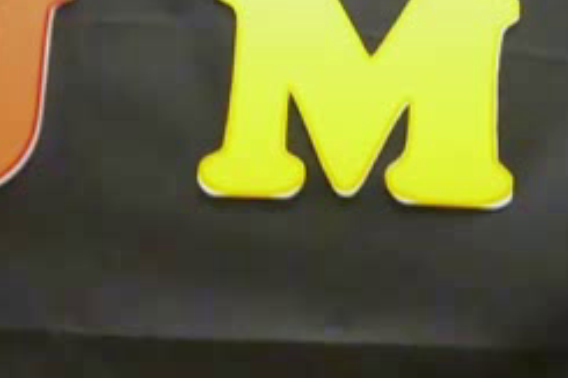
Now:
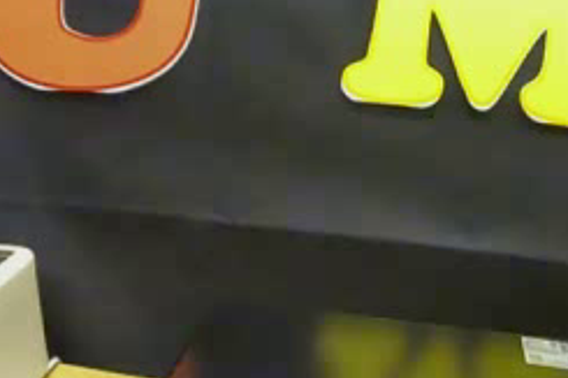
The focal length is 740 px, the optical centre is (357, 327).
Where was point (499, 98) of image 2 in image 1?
[364, 181]
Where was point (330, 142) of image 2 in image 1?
[190, 240]
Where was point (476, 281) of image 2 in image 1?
[355, 376]
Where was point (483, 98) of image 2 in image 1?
[347, 182]
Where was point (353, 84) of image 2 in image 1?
[210, 177]
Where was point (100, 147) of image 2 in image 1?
out of view
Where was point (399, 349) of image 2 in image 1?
out of view
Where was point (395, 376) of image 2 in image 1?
out of view
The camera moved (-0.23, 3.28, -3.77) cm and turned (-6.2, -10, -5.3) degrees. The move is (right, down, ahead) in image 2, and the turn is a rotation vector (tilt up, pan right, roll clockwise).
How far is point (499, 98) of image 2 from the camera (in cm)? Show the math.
Match in image 1: (364, 181)
Lens distortion: too large to triangulate
Estimated depth ≈ 73.2 cm
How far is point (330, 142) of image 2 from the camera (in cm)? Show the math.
Match in image 1: (190, 240)
Lens distortion: too large to triangulate
Estimated depth ≈ 75.0 cm
